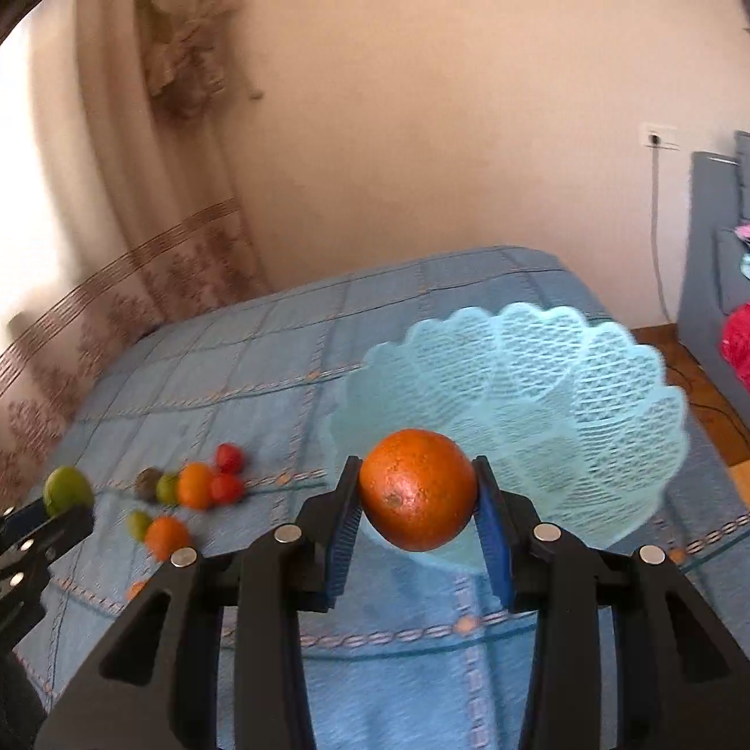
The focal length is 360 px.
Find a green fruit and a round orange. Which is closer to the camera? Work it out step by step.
Green fruit: pixel (137, 522), depth ≈ 21.4 cm
Round orange: pixel (416, 483), depth ≈ 9.8 cm
Depths: 9.8 < 21.4
Answer: round orange
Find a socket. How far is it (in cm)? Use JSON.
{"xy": [666, 134], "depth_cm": 81.3}
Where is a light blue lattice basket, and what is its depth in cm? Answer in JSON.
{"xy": [577, 420], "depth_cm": 23.3}
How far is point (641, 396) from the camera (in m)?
0.191
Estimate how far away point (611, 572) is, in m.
0.064
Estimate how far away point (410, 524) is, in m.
0.097
